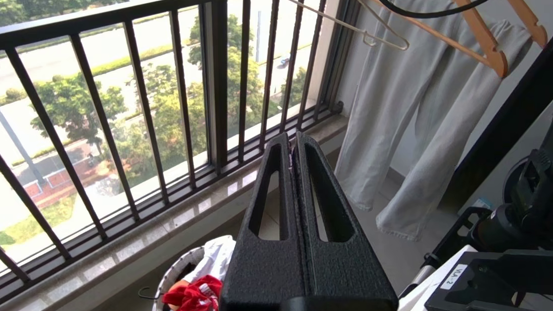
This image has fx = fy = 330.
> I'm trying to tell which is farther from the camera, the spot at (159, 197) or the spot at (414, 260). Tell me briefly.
The spot at (414, 260), by depth.
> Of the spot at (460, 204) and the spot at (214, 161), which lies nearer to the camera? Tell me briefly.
The spot at (214, 161) sits closer.
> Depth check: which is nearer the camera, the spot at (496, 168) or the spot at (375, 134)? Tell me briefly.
Going with the spot at (375, 134).
